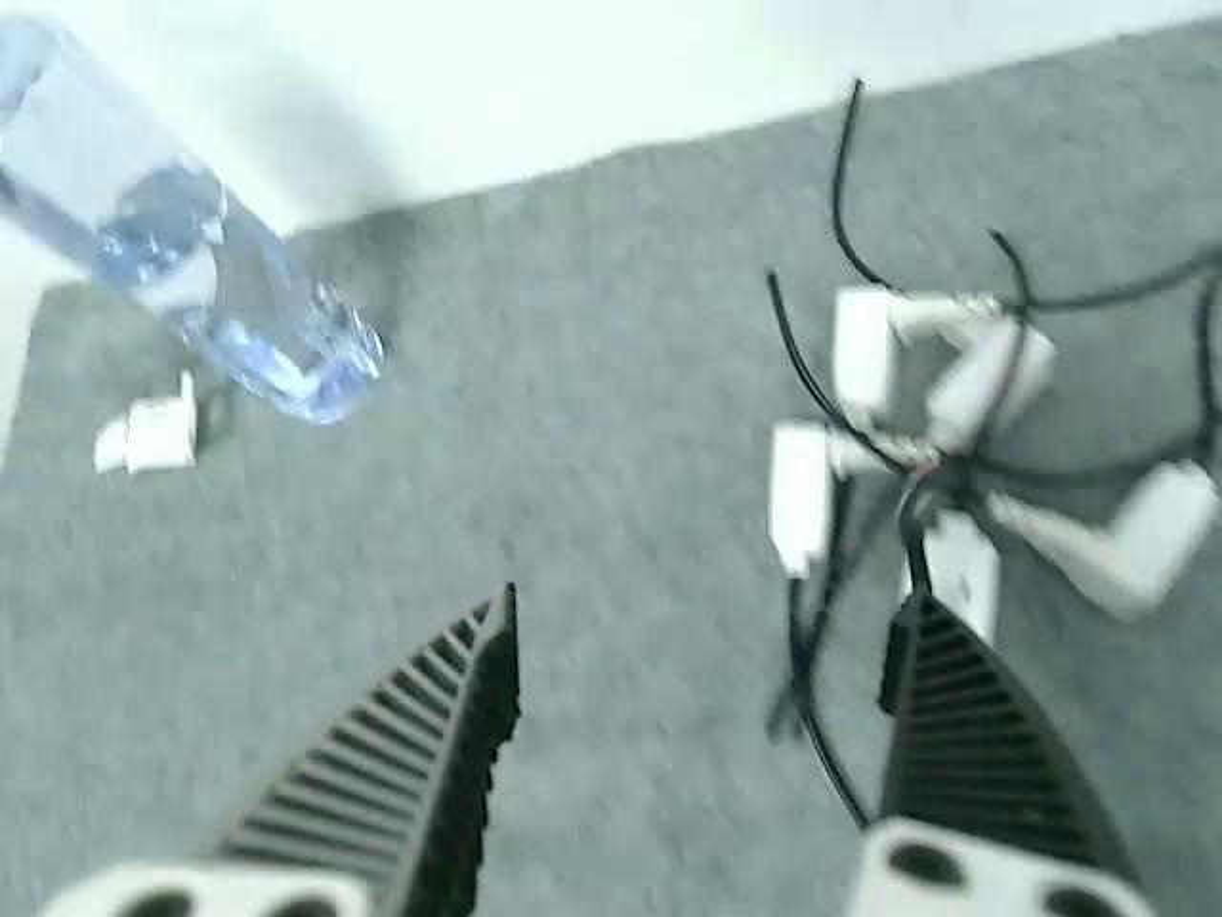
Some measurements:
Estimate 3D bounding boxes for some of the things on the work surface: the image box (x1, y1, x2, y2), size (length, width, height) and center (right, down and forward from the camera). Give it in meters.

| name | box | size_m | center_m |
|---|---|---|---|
| white connector with black cable | [768, 422, 869, 829] | [0.143, 0.034, 0.033] | [0.076, 0.059, 0.326] |
| small white plastic part | [769, 422, 832, 579] | [0.055, 0.022, 0.033] | [0.076, 0.018, 0.342] |
| small white plastic part | [832, 287, 899, 422] | [0.051, 0.024, 0.033] | [0.105, -0.039, 0.358] |
| small white plastic part | [890, 292, 1004, 344] | [0.040, 0.014, 0.032] | [0.136, -0.053, 0.356] |

